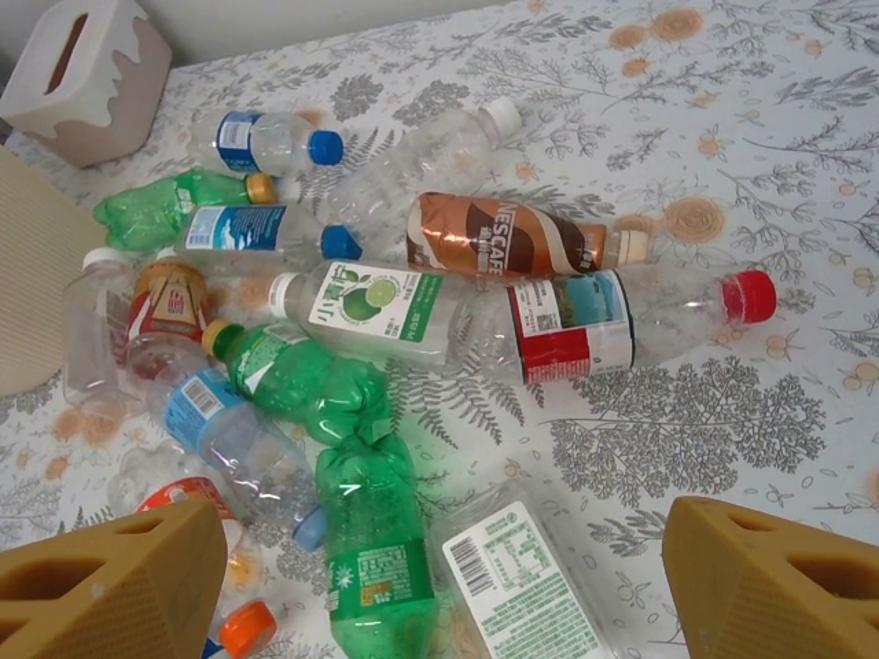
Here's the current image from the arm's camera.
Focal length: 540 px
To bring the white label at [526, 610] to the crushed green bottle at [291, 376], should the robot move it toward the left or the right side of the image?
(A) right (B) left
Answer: B
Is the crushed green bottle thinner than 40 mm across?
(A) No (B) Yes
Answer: A
